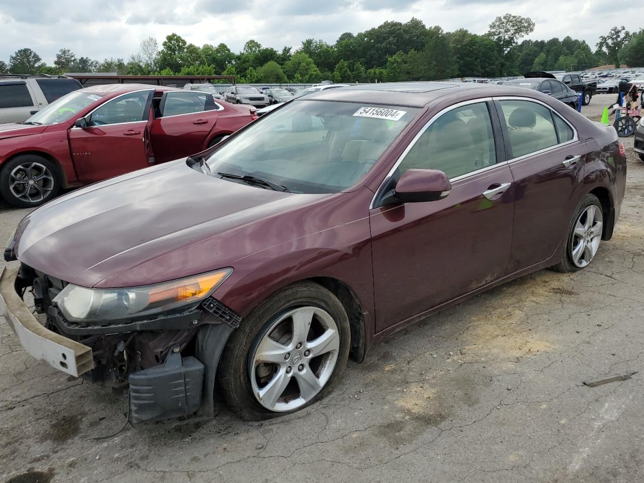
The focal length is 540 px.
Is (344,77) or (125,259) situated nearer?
(125,259)

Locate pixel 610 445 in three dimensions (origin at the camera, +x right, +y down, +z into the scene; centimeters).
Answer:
(136, 96, 255)

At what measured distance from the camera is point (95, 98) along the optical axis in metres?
7.87

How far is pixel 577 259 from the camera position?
14.9 ft

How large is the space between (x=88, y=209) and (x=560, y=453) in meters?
2.76

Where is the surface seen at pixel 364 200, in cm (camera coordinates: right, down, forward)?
(23, -22, 288)

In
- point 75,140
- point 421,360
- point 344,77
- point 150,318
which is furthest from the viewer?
point 344,77

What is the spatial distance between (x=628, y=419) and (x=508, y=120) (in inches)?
80.1

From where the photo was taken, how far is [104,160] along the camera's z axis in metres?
7.68

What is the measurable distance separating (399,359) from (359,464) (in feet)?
3.26

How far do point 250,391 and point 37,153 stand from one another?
619 centimetres

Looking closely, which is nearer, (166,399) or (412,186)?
(166,399)

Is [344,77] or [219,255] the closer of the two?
[219,255]

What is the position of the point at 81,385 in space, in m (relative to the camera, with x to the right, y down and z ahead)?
(-1.37, 0.82, 3.09)

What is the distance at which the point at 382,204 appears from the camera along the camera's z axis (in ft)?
9.62

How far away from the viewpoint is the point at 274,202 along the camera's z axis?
2846 millimetres

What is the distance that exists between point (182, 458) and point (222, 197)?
1338mm

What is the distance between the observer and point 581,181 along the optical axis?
13.7 ft

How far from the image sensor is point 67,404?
2.92 metres

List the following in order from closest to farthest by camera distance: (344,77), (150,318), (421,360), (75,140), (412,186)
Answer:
(150,318) → (412,186) → (421,360) → (75,140) → (344,77)

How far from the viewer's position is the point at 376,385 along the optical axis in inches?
121

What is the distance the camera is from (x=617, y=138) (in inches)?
192

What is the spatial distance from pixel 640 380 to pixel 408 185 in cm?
175
